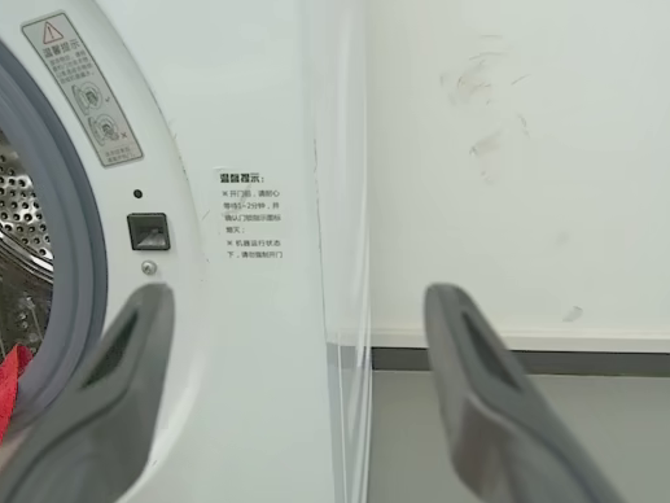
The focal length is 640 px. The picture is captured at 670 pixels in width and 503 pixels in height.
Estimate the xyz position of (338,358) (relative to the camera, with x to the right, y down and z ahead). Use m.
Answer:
(0.002, 0.066, 0.398)

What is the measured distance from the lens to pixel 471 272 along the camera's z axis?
98.4 centimetres

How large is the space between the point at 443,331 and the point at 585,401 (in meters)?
0.962

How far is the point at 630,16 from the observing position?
32.72 inches

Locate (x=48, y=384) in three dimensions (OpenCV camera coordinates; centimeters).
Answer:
(-18.8, 8.7, 40.6)

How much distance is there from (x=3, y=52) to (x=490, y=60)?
2.238ft

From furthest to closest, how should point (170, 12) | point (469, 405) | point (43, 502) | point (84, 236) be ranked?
point (84, 236) → point (170, 12) → point (469, 405) → point (43, 502)

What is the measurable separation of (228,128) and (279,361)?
0.134 metres

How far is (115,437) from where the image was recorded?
82 millimetres

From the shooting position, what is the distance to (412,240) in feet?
3.215

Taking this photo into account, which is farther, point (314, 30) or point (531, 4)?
point (531, 4)

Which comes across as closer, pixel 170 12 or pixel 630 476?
pixel 170 12

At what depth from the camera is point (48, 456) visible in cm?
7.4

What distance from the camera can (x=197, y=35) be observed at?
0.294 meters

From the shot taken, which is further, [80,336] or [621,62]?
[621,62]

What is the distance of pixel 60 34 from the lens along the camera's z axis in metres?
0.318

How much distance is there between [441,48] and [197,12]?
0.641m

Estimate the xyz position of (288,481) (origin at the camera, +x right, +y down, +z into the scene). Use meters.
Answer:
(-0.030, 0.145, 0.399)

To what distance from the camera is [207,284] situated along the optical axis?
34.6cm

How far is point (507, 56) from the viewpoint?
86.9 centimetres

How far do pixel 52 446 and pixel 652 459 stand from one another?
3.062 feet

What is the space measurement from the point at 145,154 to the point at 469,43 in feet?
2.092

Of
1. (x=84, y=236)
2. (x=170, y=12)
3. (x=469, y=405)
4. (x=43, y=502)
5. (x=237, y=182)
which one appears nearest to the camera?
(x=43, y=502)
